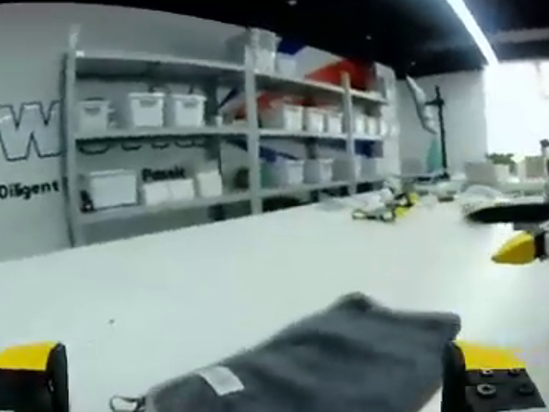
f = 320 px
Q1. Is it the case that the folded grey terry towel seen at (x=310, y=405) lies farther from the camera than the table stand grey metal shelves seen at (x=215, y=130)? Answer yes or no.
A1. no

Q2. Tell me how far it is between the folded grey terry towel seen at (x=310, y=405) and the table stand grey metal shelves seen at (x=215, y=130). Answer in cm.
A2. Just about 243.4 cm.

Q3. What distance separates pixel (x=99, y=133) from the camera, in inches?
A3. Roughly 73.5 in.

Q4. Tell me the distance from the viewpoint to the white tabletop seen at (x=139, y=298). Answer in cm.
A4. I'd say 54.8 cm.

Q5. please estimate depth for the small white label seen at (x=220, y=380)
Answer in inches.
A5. The depth is 10.9 in.

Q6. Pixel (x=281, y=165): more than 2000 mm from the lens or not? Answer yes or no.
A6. yes

